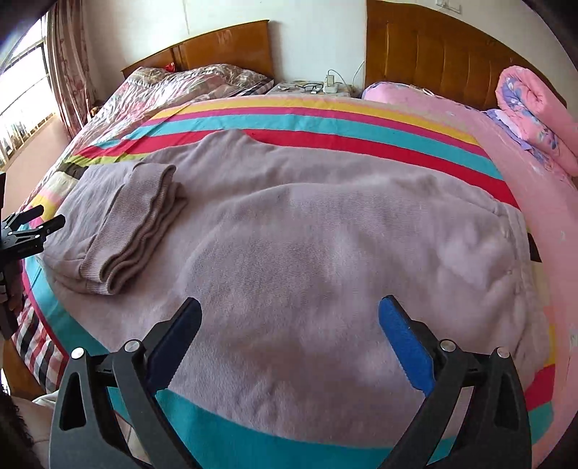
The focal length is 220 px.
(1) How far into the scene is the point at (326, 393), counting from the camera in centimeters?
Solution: 9.6 centimetres
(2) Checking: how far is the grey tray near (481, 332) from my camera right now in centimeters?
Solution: no grey tray in this image
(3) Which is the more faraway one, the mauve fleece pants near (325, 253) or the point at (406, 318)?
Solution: the mauve fleece pants near (325, 253)
